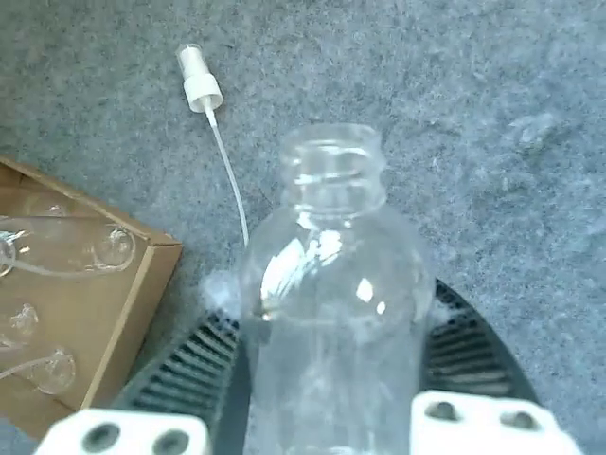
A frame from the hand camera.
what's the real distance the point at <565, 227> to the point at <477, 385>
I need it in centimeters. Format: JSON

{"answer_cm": 20.6}

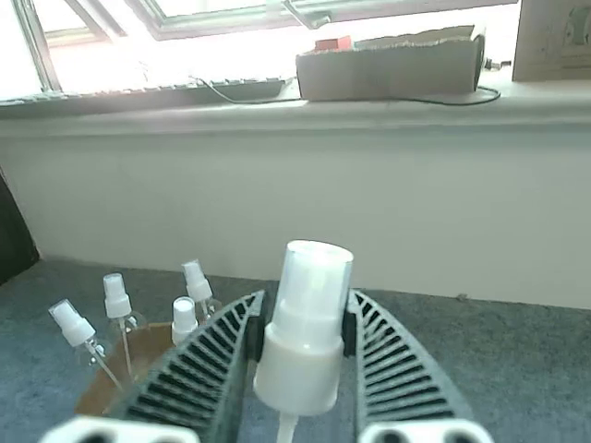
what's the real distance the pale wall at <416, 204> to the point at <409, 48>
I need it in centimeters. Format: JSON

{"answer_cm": 18.1}

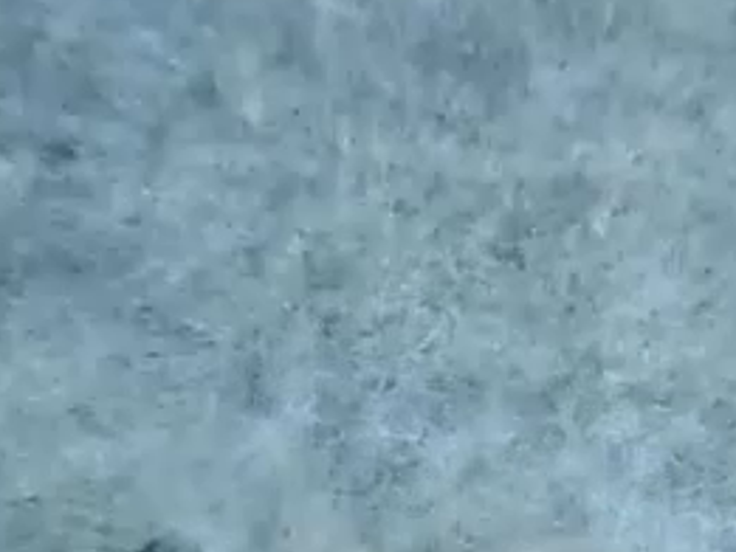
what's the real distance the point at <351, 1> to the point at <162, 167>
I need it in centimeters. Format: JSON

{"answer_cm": 2.6}

